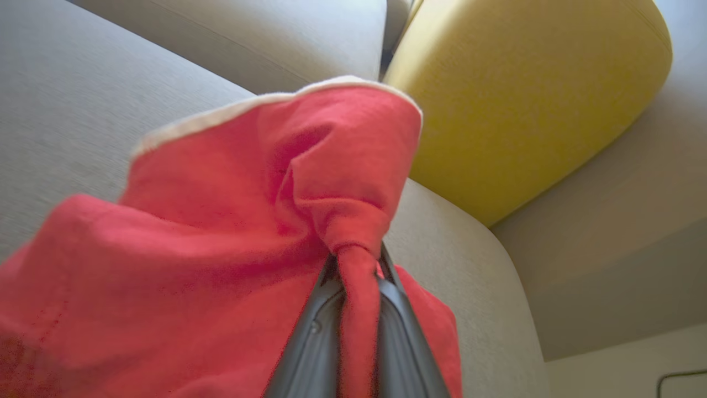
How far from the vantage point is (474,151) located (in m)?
0.43

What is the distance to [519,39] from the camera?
13.50 inches

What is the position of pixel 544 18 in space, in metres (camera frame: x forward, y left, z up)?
(0.326, -0.236, 0.221)

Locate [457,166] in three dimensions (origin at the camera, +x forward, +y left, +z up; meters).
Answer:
(0.455, -0.174, 0.052)

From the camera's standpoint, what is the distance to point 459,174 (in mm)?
462

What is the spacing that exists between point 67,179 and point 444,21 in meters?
0.44

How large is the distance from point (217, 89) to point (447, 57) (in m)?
0.30

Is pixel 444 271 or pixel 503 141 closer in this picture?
pixel 444 271

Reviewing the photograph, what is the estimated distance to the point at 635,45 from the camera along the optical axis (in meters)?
0.33

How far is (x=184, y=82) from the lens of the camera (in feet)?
0.94

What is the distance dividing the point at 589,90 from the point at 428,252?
30.6 cm

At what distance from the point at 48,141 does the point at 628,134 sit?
2.107ft

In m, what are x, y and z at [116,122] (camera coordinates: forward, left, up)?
(0.213, 0.189, 0.060)

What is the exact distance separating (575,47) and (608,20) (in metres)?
0.05

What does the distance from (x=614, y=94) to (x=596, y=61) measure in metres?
0.06

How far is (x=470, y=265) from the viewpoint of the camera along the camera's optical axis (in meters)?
0.35

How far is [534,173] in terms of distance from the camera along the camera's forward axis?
0.43 metres

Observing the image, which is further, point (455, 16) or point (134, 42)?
point (455, 16)

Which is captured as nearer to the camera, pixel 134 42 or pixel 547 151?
pixel 134 42

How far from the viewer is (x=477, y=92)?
385 millimetres

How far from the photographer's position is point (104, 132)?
0.663 feet
